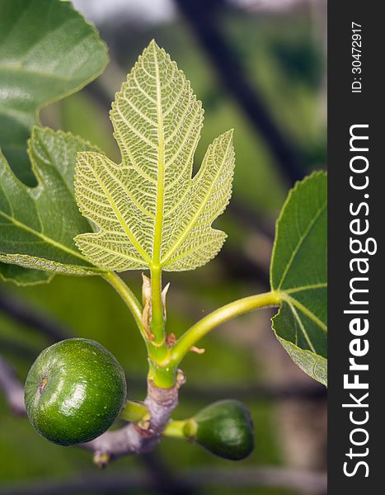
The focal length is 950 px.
Which of these two is further from the camera: the large dark green leaf seen at (303, 276), the small green fig seen at (74, 391)? Format: JSON
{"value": "large dark green leaf"}
If I'm looking through this camera, how far away is the leaf midrib seen at (160, 171) (centimeters)? Format: JSON
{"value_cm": 30.8}
Could you estimate how far the green stem seen at (219, 320) is from the camera (centimeters)? Format: JSON
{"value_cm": 32.1}
At what distance from the camera does the pale green new leaf seen at (154, 176) appear (centimeters)? Format: JSON
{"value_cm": 31.0}
what is distance of the point at (218, 237) to the camera
(Unit: centimeters) Format: JSON
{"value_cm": 32.2}
Report the depth value at the point at (103, 374). (Unit: centimeters) Format: JSON
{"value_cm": 30.2}
Compare the point at (49, 23) with the point at (143, 157): which one is closer to the camera? Format: JSON
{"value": "point at (143, 157)"}
Length of the straight line joining the leaf midrib seen at (160, 171) and the green stem seen at (219, 320) (centimeters)? Format: JSON
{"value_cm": 5.5}
